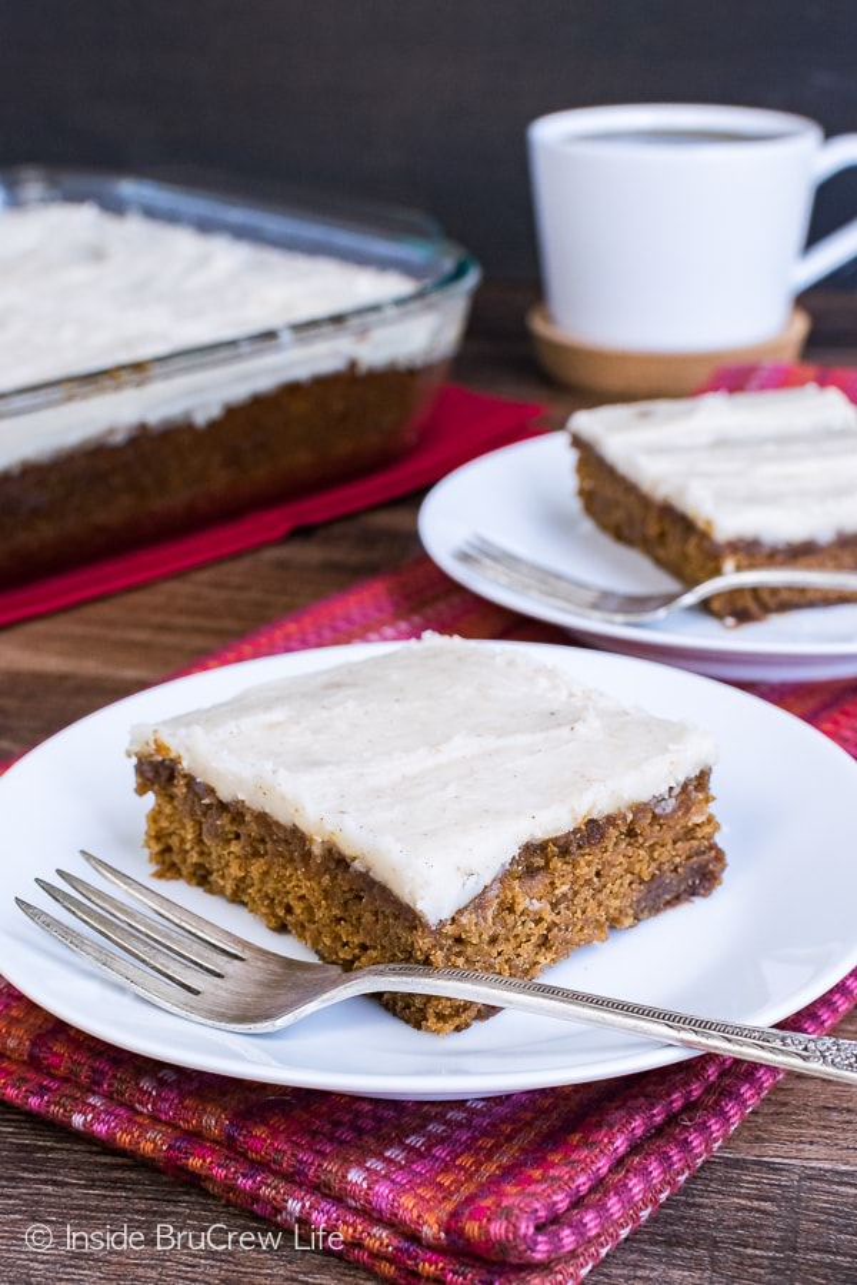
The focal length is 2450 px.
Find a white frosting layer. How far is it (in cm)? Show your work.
Position in the image: (432, 760)
Edges: (132, 747), (710, 760)
Size in the image = sqrt((710 - 132)^2 + (760 - 747)^2) = 578 px
True size: about 10.6 cm
Depth = focal length * true size / size in the image = 2450 * 10.6 / 578 = 44.9 cm
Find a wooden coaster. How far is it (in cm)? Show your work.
Position in the image: (650, 366)
Edges: (539, 363), (802, 351)
Size in the image = sqrt((802 - 539)^2 + (363 - 351)^2) = 263 px
True size: about 8.7 cm
Depth = focal length * true size / size in the image = 2450 * 8.7 / 263 = 81.0 cm
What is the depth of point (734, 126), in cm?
81.1
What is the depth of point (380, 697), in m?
0.47
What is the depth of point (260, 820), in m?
0.45
